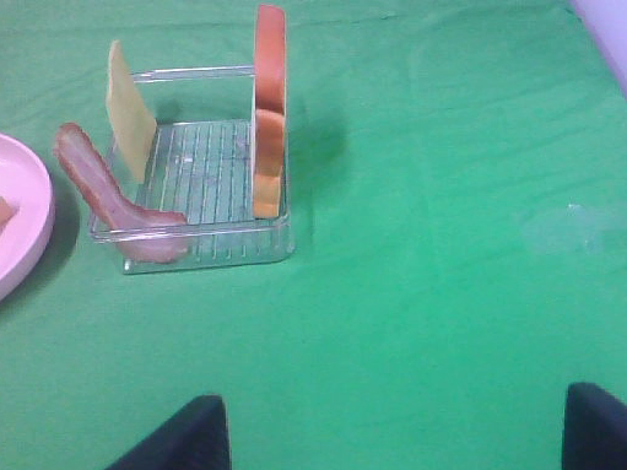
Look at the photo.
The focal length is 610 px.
Query: From the wrist camera, does the bacon strip located at (76,154) show up left or right of the gripper?
Result: Left
Query: How far must I push the gripper forward so the fingertips line up with the bacon strip located at (76,154)?
Result: Roughly 0.305 m
